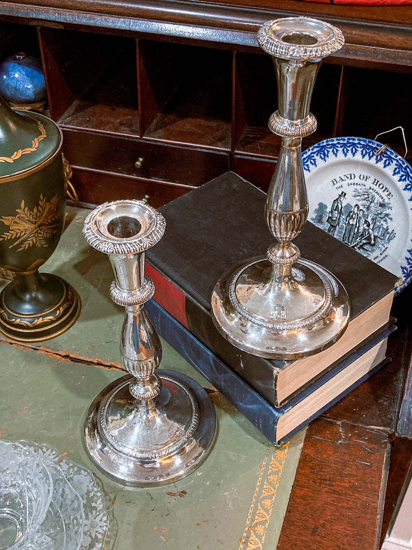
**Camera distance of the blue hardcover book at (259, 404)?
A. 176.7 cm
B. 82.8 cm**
B.

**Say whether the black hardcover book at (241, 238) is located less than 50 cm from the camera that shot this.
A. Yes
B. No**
B.

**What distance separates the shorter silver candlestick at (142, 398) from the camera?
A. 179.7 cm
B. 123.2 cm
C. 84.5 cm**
C.

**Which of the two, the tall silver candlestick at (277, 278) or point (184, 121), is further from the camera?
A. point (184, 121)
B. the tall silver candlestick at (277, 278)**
A.

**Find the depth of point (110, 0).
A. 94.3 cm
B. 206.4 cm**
A.

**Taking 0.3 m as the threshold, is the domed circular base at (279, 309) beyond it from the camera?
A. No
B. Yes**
B.

